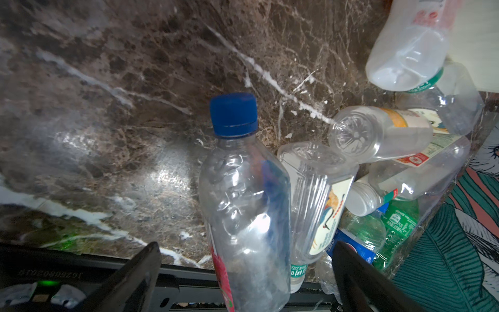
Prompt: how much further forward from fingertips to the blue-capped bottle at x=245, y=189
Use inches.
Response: Close to 0.9 in.

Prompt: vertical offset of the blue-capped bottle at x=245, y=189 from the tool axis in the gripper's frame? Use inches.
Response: Move 0.9 in up.

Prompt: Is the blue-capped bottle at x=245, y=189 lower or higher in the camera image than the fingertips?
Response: The blue-capped bottle at x=245, y=189 is higher in the camera image.

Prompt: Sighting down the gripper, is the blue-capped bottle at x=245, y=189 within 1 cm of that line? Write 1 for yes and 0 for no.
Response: 0

